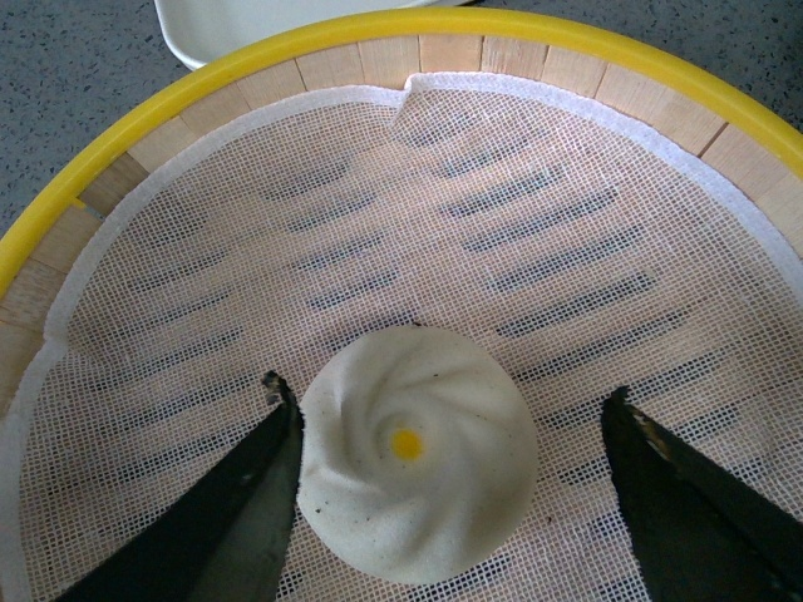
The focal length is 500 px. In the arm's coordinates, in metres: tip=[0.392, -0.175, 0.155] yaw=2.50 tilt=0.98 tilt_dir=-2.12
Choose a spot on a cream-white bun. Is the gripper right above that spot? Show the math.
Cream-white bun: pixel (419, 460)
Spot straight below the gripper: (445, 413)
Offset right in the picture ≈ -0.005 m
Offset up in the picture ≈ -0.010 m
Picture right, in the arm's axes = (cos(yaw), sin(yaw)) = (cos(2.50), sin(2.50)) = (-0.801, 0.598)
Picture up, in the arm's axes = (-sin(yaw), cos(yaw)) = (-0.598, -0.801)
Move = offset right × picture right + offset up × picture up = -0.005 × (-0.801, 0.598) + (-0.010) × (-0.598, -0.801) = (0.010, 0.005) m
Goal = tip + move = (0.392, -0.175) + (0.010, 0.005) = (0.402, -0.170) m
Length of the move = √(0.010² + 0.005²) = 0.011 m
Lined up (within 0.02 m)? 0.011 < 0.02, so yes
